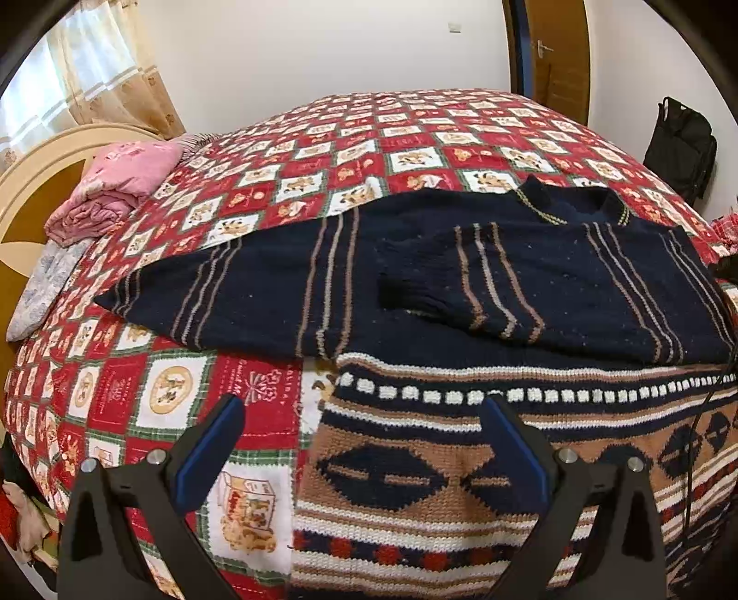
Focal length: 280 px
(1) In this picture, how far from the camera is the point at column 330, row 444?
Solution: From where the picture was taken, the point at column 330, row 444 is about 14.4 centimeters away.
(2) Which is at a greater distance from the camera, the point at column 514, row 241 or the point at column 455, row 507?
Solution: Of the two, the point at column 514, row 241 and the point at column 455, row 507, the farther is the point at column 514, row 241.
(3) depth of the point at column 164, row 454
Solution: From the viewpoint of this photo, the point at column 164, row 454 is 6.3 centimeters away.
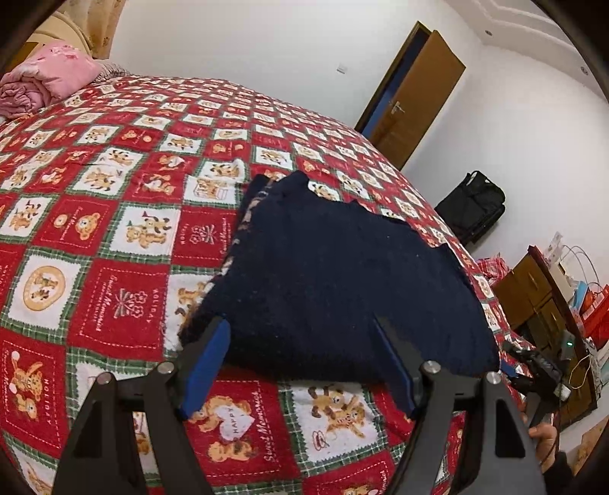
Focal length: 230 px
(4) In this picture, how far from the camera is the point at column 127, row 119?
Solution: From where the picture was taken, the point at column 127, row 119 is about 34.2 centimeters away.
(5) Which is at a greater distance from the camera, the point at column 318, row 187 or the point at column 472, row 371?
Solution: Of the two, the point at column 318, row 187 and the point at column 472, row 371, the farther is the point at column 318, row 187.
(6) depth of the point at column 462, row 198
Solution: From the viewpoint of this photo, the point at column 462, row 198 is 174.2 centimeters away.
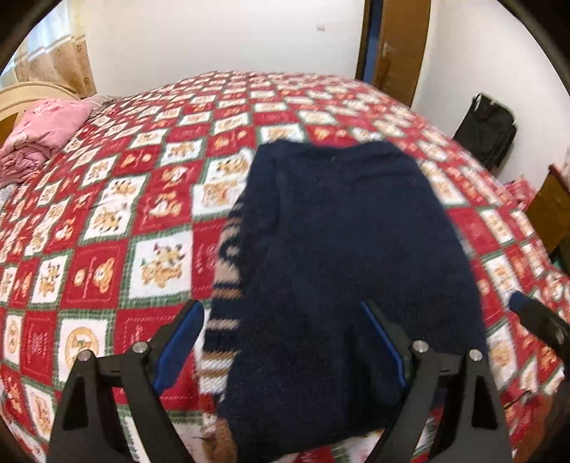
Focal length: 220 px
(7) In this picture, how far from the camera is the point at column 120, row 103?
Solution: From where the picture was taken, the point at column 120, row 103 is about 72.9 centimeters away.
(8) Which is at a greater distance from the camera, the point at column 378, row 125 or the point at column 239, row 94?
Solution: Of the two, the point at column 378, row 125 and the point at column 239, row 94, the farther is the point at column 239, row 94.
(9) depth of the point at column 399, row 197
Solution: From the viewpoint of this photo, the point at column 399, row 197 is 17.9 centimeters away.
